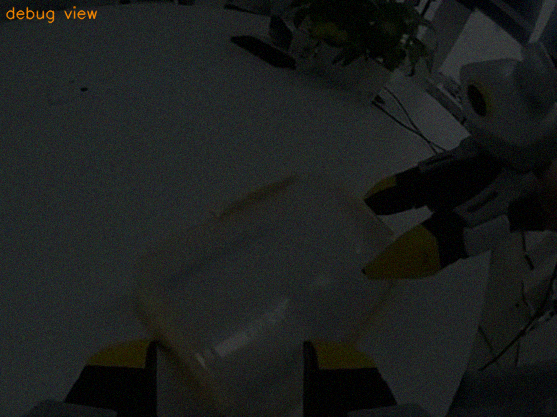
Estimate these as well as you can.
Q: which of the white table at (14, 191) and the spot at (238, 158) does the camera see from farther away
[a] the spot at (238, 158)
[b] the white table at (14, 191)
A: [a]
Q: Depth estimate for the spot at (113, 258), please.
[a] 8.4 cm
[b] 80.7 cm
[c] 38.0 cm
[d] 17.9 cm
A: [d]
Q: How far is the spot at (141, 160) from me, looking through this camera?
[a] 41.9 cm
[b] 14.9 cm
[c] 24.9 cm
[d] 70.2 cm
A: [c]
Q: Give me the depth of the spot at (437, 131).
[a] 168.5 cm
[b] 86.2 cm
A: [b]
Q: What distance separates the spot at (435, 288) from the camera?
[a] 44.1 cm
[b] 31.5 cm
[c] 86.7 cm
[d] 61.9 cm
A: [b]
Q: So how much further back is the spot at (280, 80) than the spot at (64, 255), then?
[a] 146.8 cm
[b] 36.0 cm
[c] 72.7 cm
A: [b]
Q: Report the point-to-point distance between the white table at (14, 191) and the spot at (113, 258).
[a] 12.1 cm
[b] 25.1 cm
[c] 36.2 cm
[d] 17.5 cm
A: [a]
